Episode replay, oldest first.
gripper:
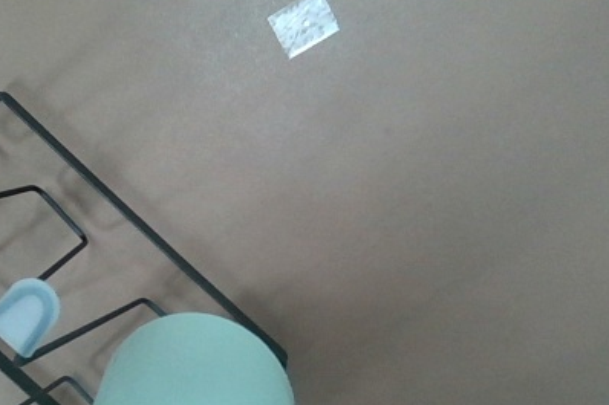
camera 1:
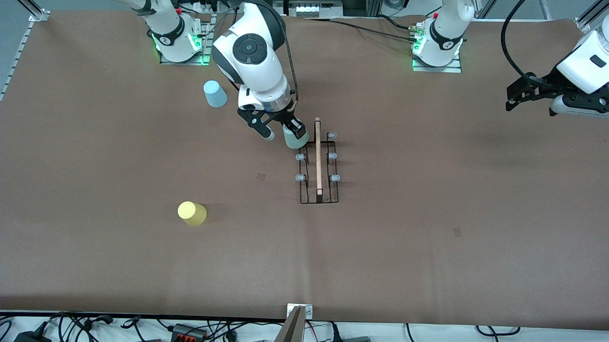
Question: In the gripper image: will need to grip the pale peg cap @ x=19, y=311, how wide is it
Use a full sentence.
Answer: Side to side, the width of the pale peg cap @ x=19, y=311 is about 2.4cm.

